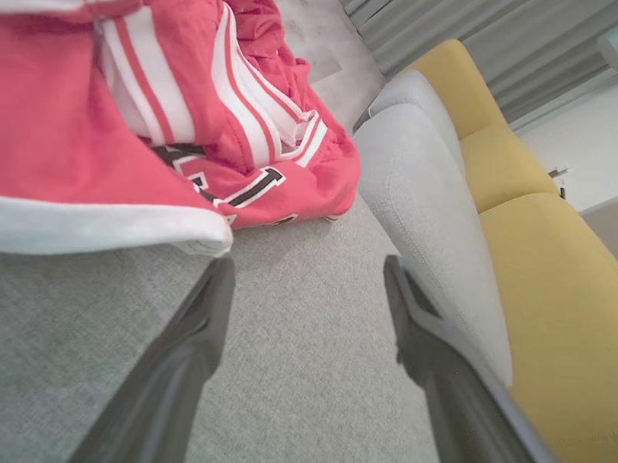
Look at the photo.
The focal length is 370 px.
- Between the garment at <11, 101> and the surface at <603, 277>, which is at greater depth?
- My answer is the surface at <603, 277>.
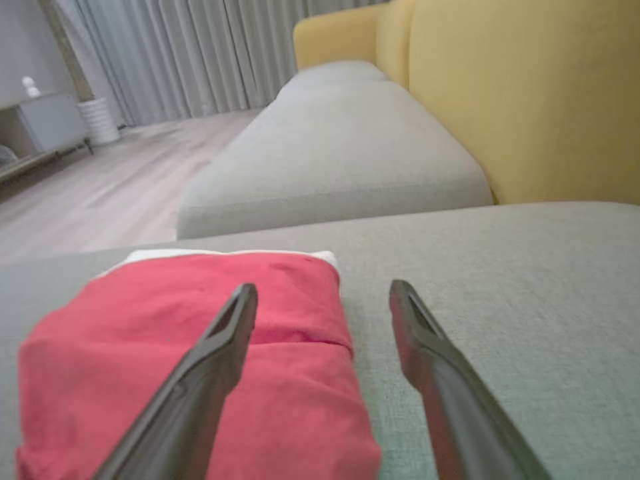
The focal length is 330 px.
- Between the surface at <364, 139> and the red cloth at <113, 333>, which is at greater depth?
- My answer is the surface at <364, 139>.
